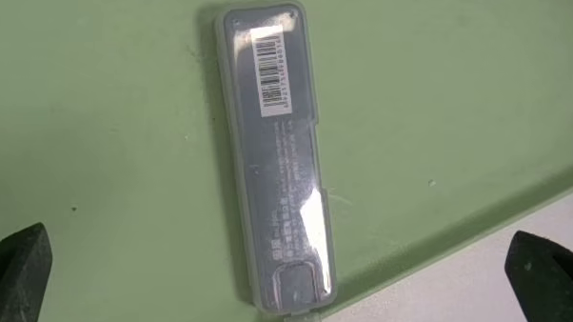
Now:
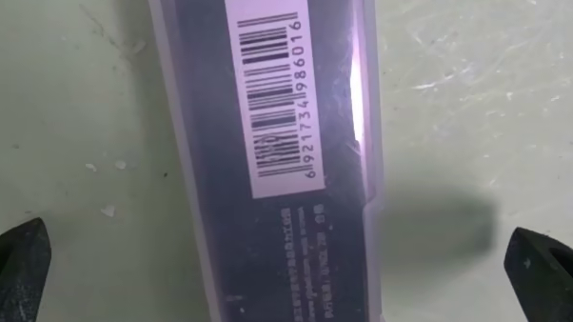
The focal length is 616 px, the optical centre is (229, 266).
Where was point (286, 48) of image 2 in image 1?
[274, 50]
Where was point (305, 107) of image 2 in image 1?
[282, 75]
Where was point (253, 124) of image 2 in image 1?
[261, 82]
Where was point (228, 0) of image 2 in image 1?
[252, 30]
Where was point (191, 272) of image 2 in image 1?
[225, 171]
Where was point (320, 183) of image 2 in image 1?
[290, 110]
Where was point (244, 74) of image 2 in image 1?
[257, 60]
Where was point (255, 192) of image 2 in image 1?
[262, 114]
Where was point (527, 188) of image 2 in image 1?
[382, 131]
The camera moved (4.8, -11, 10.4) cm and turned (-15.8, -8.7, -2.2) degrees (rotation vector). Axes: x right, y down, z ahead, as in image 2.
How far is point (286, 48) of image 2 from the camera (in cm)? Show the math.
Same point in image 1: (274, 50)
Lens distortion: small
With the camera's turn undone = (274, 50) rotated by (15.8, 8.7, 2.2) degrees = (399, -173)
Parallax in y = -173 - 48 = -221 px
Pixels from centre = -173 - 266 = -439 px
Depth = (focal length * move down - pixels from centre * move ahead) / parallax = (616 * (-11) - (-439) * 10.4) / (-221) = (-6776 - (-4565.6)) / (-221) = -2210.4 / (-221) = 10.0 cm
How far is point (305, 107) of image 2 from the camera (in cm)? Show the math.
Same point in image 1: (282, 75)
Lens distortion: small
With the camera's turn undone = (282, 75) rotated by (15.8, 8.7, 2.2) degrees = (406, -139)
Parallax in y = -139 - 107 = -246 px
Pixels from centre = -139 - 266 = -405 px
Depth = (focal length * move down - pixels from centre * move ahead) / parallax = (616 * (-11) - (-405) * 10.4) / (-246) = (-6776 - (-4212)) / (-246) = -2564 / (-246) = 10.4 cm
